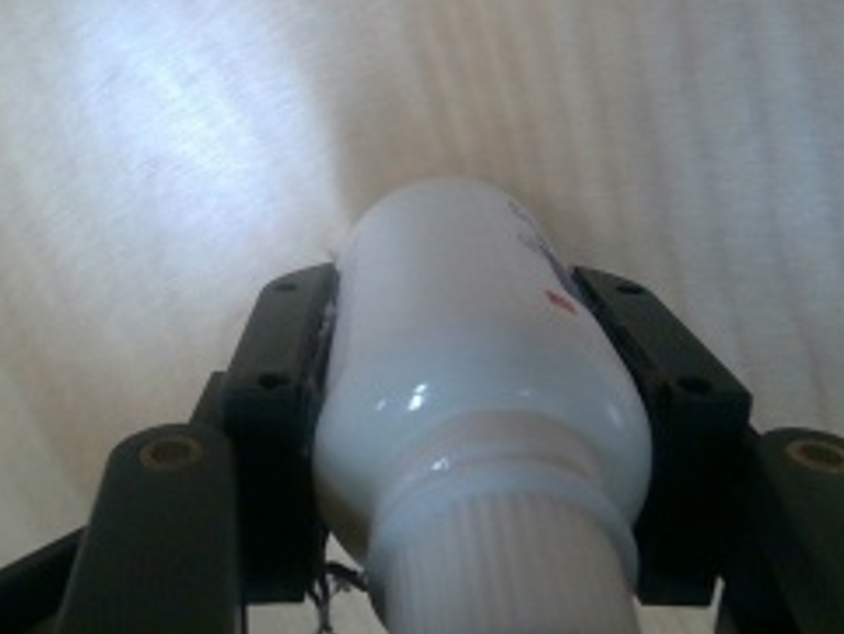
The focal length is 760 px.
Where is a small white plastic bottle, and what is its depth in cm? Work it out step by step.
Position in the image: (474, 387)
Opposite edges: (313, 451), (649, 446)
Apparent size = √((649 - 313)² + (451 - 446)²) = 336 px
Physical size ≈ 3.3 cm
Distance from the camera = focal length · physical size / apparent size = 760 · 3.3 / 336 = 7.5 cm
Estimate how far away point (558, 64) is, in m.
0.117
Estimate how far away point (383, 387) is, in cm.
7.1
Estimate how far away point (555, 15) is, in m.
0.114
